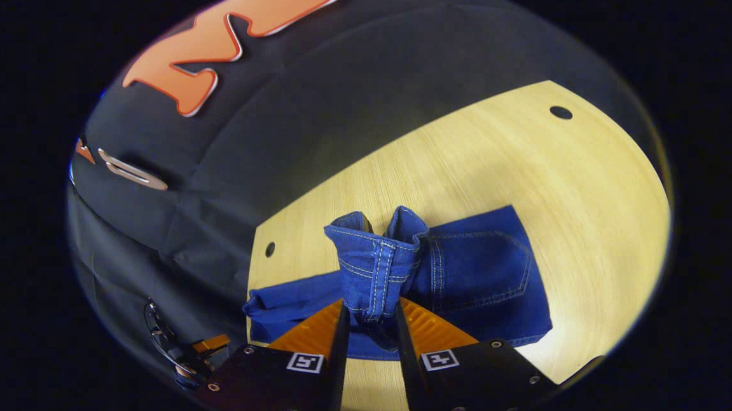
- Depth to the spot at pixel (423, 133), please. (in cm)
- 42.0 cm
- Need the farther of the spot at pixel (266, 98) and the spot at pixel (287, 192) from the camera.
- the spot at pixel (287, 192)
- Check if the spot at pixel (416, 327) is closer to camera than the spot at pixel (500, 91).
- yes
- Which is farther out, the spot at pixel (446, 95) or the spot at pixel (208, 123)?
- the spot at pixel (446, 95)
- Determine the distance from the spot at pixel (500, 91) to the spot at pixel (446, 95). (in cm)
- 15.7 cm
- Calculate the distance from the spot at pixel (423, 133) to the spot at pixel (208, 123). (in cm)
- 45.0 cm
